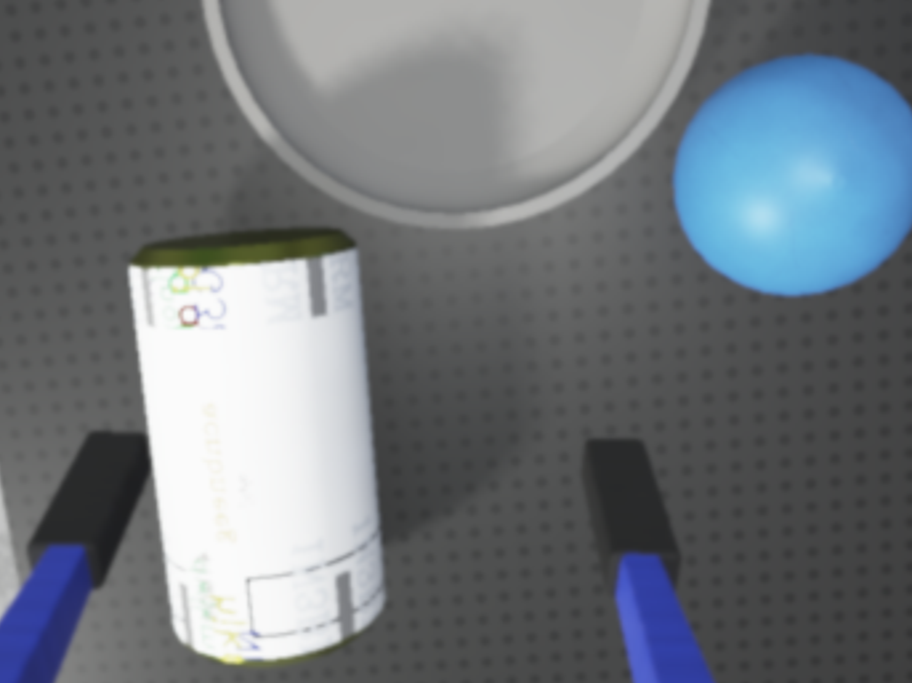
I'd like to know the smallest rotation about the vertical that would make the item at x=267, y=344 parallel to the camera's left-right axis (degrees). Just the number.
87
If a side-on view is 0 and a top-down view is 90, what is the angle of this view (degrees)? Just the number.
78
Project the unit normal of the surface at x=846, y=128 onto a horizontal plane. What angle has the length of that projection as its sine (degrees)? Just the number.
24
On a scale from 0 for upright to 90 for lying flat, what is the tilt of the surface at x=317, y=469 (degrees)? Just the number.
51
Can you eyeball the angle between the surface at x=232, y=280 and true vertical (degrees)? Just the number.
83
